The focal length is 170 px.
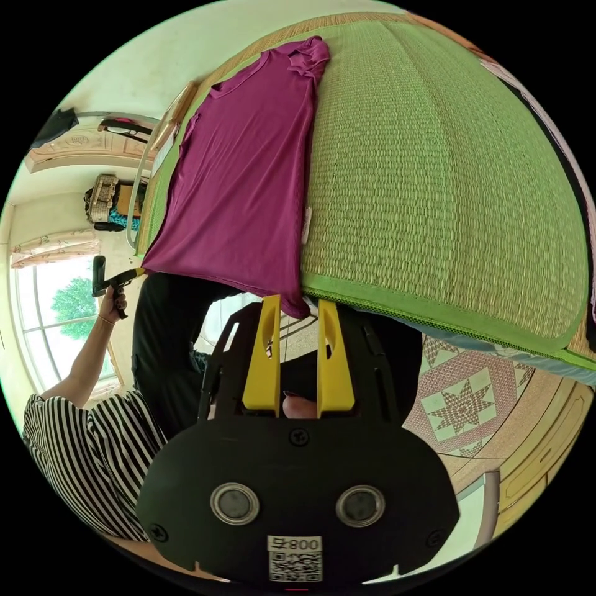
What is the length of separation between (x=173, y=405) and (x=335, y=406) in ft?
1.249

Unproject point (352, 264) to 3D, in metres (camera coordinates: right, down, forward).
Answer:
(0.048, -0.034, 0.154)

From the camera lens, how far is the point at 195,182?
0.998 feet

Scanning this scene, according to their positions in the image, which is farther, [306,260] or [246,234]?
[246,234]

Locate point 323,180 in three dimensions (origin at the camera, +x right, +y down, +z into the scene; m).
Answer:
(0.025, -0.132, 0.164)

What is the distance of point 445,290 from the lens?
0.110 meters

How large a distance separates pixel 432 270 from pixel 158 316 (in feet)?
1.968

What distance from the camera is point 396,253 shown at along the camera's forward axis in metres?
0.132

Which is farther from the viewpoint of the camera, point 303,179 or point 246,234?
point 246,234

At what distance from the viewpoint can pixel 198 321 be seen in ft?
1.714

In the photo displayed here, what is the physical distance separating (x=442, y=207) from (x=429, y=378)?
796 millimetres

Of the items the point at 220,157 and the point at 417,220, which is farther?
the point at 220,157

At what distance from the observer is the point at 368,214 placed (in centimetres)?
14.2

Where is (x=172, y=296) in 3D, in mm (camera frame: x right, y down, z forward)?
(-387, -14, 443)

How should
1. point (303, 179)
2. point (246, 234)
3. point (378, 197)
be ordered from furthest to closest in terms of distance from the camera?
point (246, 234)
point (303, 179)
point (378, 197)

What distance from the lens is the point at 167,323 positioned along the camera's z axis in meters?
0.416

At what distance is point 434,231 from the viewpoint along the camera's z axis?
11.1cm

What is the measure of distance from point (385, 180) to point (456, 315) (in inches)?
5.32

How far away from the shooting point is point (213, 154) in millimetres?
270

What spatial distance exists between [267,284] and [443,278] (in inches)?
7.08

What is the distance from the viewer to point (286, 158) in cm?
18.4

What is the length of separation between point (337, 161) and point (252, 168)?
0.135 meters

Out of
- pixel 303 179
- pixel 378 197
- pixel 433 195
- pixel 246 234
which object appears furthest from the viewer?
pixel 246 234
